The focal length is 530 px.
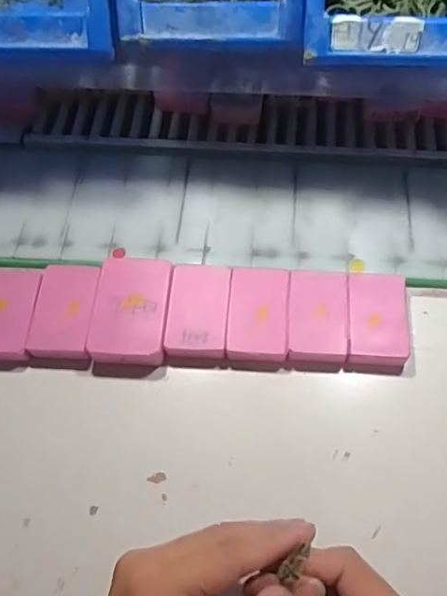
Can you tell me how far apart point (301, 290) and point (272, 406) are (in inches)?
3.48

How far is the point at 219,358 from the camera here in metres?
0.391

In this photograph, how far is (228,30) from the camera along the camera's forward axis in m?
0.350

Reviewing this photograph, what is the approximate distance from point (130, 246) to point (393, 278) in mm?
210

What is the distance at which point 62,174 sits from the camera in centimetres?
47.6

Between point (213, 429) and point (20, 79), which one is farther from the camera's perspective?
point (20, 79)

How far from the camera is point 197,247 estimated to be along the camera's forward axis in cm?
43.3

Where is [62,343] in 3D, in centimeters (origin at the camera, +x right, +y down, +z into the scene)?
(-11.5, 3.2, 39.1)

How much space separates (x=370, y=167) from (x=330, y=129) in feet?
0.195

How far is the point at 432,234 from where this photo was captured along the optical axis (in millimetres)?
426

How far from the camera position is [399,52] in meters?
0.337

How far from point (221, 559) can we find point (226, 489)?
10.8 centimetres

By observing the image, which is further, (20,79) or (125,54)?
(20,79)

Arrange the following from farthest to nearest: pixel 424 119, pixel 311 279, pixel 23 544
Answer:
pixel 424 119 → pixel 311 279 → pixel 23 544

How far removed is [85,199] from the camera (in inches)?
18.11

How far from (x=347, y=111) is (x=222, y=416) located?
1.007 ft

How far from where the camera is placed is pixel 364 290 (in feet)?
1.294

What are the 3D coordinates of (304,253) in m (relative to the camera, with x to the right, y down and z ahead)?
(0.066, -0.036, 0.424)

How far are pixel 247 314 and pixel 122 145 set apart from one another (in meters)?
0.215

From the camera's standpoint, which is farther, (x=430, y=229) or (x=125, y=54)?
(x=430, y=229)

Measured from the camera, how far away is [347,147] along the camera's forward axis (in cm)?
48.4

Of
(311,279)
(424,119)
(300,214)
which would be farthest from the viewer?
(424,119)

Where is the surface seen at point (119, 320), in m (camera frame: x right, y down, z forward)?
(-0.074, 0.016, 0.390)
